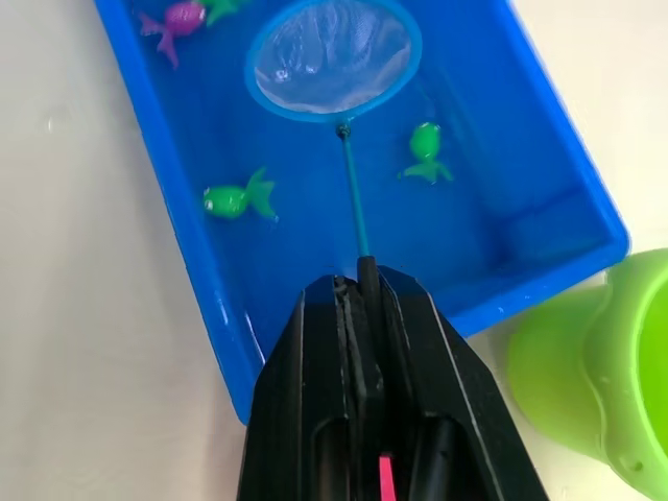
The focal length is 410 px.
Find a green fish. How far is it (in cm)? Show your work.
Pixel: (228, 203)
Opposite edges: (203, 194), (270, 192)
Span in pixels = sqrt((270 - 203)**2 + (194 - 192)**2) = 67 px
True span ~ 3.3 cm
Distance = focal length * true span / span in pixels = 410 * 3.3 / 67 = 20.2 cm
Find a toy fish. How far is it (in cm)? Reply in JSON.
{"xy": [184, 16], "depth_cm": 21.6}
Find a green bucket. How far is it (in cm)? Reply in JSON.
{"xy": [588, 364], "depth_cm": 16.7}
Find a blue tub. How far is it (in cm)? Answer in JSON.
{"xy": [525, 223], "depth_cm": 22.0}
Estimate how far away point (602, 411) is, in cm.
15.8
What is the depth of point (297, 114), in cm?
20.7
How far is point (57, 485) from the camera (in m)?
0.192
